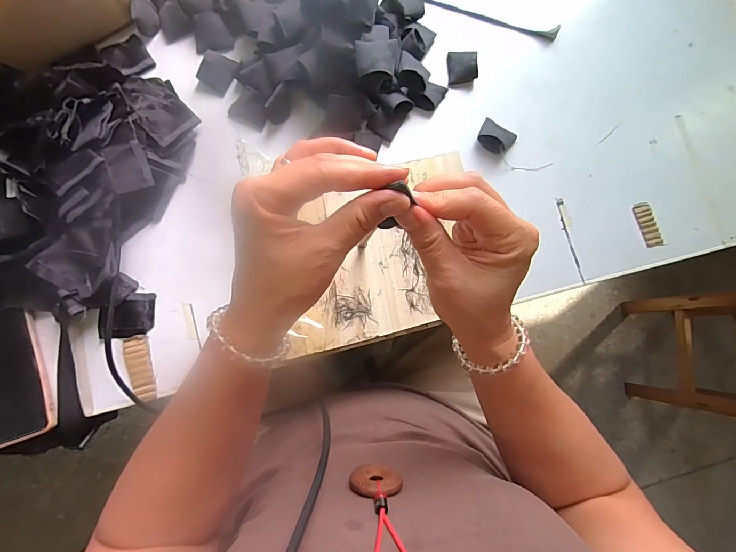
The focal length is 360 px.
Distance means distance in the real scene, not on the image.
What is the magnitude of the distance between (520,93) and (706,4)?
0.987ft

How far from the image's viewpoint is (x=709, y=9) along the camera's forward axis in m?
0.490

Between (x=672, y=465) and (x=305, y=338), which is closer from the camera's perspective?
(x=305, y=338)

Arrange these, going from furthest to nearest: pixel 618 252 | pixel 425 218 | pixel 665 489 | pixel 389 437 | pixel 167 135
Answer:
pixel 665 489 → pixel 618 252 → pixel 167 135 → pixel 389 437 → pixel 425 218

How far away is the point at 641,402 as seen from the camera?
3.733ft

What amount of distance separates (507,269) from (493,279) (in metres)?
0.010

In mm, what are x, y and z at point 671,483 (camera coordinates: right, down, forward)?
(927, 633, 1089)

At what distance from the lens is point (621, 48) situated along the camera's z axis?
492 mm

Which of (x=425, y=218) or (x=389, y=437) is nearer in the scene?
(x=425, y=218)

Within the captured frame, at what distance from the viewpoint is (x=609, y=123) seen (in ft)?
1.533

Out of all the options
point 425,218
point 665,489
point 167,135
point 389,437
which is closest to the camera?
point 425,218

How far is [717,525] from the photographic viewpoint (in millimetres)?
1008

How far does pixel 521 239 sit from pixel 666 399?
1178 mm

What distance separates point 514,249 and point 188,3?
1.555ft

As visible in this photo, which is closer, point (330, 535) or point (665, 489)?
point (330, 535)

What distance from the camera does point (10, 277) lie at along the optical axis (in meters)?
0.357

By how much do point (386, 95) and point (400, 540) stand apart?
0.414 metres

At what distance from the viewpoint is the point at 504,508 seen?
0.222 m

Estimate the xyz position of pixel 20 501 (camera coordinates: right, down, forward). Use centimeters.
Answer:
(-105.0, 68.0, 107.6)

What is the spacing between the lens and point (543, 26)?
47.0cm

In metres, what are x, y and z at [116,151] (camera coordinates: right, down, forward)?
(-0.263, -0.130, 0.372)

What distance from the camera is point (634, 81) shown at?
1.569 feet

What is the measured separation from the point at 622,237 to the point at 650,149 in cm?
12.9
